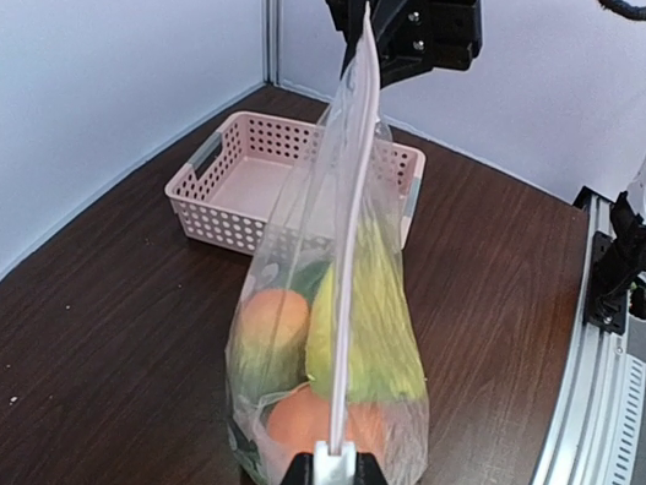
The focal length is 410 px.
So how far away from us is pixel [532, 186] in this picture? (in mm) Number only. 663
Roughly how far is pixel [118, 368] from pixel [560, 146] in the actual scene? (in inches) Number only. 30.3
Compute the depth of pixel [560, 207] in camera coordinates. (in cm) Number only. 63.3
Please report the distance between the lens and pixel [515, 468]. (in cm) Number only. 34.8
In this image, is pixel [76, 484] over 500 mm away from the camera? Nope
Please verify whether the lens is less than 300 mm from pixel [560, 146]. Nope
